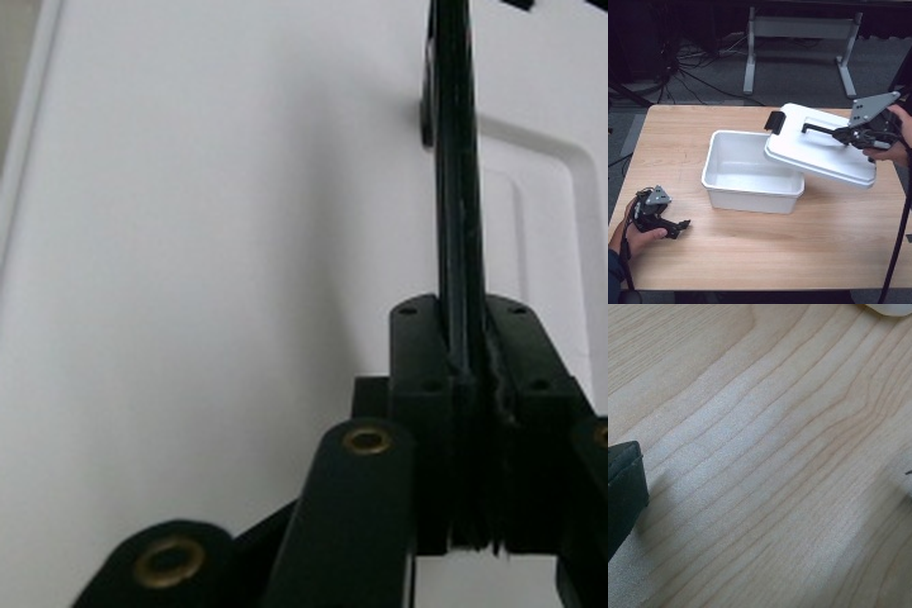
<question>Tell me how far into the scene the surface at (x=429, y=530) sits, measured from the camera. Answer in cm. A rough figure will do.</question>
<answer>8</answer>
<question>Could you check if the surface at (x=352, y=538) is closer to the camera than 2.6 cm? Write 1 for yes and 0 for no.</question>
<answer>0</answer>
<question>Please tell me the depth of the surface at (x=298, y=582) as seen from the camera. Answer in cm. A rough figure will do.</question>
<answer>5</answer>
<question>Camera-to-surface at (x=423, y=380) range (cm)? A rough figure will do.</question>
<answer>8</answer>
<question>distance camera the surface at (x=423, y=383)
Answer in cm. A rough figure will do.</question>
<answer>8</answer>
